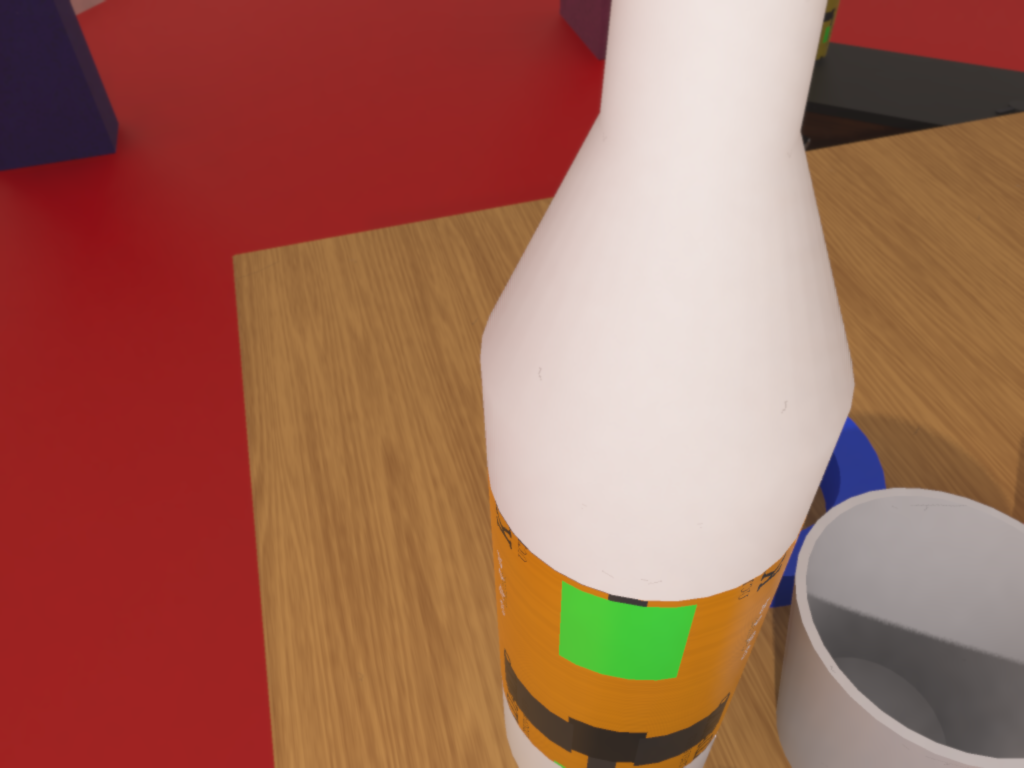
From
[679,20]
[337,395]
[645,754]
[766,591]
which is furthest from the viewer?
[337,395]

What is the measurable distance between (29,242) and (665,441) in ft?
6.34

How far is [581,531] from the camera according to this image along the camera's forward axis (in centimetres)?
15.9

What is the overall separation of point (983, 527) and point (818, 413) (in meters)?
0.15

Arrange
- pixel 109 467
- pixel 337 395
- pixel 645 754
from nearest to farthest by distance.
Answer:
pixel 645 754 < pixel 337 395 < pixel 109 467

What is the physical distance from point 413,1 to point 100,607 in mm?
2152

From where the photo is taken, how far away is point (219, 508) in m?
1.24

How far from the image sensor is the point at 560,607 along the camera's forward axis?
0.18 meters

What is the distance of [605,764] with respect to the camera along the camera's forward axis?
9.34 inches

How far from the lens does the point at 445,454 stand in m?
0.39

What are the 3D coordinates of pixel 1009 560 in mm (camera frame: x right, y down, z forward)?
(156, 55, 255)

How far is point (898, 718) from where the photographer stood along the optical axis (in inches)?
11.62

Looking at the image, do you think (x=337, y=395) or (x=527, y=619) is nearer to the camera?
(x=527, y=619)

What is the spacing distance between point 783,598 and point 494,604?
11.6 centimetres

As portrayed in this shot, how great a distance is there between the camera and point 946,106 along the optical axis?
3.498ft

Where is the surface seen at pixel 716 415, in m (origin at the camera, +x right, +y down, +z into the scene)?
(0.034, 0.005, 0.137)

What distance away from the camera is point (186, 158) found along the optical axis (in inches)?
77.14

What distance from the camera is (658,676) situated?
194mm

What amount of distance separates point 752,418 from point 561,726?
13.2 centimetres

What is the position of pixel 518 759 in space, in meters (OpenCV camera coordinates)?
(0.002, 0.131, 0.285)

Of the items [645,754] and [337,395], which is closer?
[645,754]

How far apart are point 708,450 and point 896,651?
0.703 ft

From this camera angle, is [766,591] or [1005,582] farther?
[1005,582]
